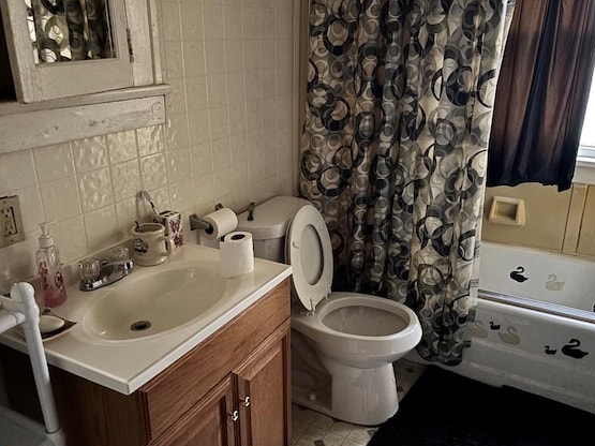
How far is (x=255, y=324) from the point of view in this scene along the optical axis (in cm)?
157

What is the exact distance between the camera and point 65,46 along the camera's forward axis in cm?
135

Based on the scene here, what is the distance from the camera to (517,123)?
2.69 metres

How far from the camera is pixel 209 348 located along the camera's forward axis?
54.2 inches

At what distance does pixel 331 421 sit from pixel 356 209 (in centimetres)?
91

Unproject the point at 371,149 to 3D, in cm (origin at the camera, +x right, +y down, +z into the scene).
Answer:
(32, -32, 236)

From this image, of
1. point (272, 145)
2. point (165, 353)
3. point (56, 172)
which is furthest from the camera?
point (272, 145)

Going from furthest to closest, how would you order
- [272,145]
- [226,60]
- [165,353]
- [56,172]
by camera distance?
[272,145] → [226,60] → [56,172] → [165,353]

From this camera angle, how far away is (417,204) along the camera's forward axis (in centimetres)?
229

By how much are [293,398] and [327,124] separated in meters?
1.21

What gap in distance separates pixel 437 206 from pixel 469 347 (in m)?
0.68

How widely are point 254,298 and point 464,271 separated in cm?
110

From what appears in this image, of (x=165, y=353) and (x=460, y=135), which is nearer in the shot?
(x=165, y=353)

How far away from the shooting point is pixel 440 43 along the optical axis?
207 cm

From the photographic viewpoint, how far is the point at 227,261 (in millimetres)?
1568

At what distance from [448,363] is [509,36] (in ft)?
5.23

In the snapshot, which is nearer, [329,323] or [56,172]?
[56,172]

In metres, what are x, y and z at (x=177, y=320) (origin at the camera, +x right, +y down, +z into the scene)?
(-0.35, 0.28, 1.56)

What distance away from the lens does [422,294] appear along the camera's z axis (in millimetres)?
2377

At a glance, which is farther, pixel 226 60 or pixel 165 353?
pixel 226 60

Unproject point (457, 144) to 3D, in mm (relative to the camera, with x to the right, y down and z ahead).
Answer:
(643, -317, 2154)

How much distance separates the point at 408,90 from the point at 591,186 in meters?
1.19

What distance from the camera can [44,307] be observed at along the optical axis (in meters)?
1.38
